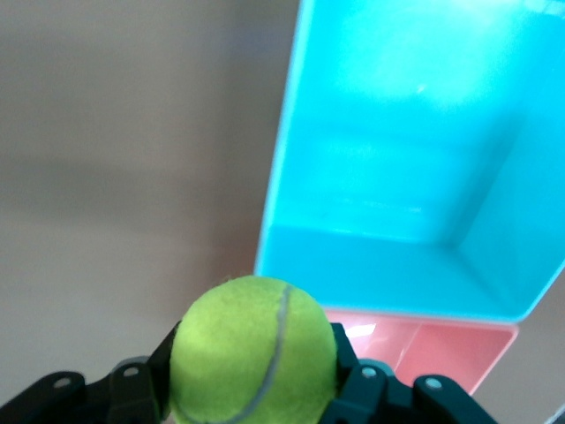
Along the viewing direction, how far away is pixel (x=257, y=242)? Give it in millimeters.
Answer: 358 millimeters
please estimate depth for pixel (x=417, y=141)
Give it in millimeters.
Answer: 312 millimeters
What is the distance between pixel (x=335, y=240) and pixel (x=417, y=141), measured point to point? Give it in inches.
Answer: 4.8 inches
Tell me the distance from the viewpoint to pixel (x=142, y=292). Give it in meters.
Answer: 0.383 meters
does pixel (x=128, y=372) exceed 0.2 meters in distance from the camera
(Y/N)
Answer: N
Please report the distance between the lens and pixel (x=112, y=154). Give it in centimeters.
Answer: 30.0 centimeters
